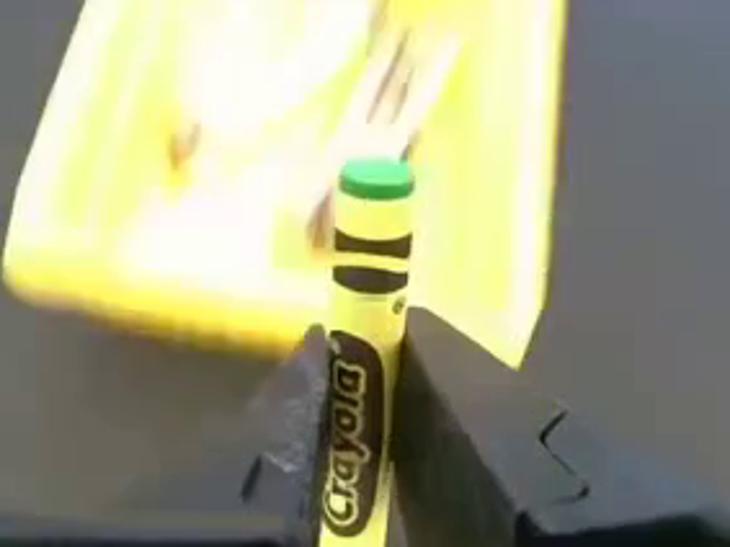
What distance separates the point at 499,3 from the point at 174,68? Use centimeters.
about 9.7 centimeters

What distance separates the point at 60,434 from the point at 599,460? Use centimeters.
about 17.1 centimeters

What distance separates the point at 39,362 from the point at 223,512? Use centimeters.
about 17.4 centimeters

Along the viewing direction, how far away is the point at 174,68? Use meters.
about 0.244 meters

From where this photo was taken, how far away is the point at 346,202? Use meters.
about 0.093 meters

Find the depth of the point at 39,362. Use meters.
about 0.215 meters

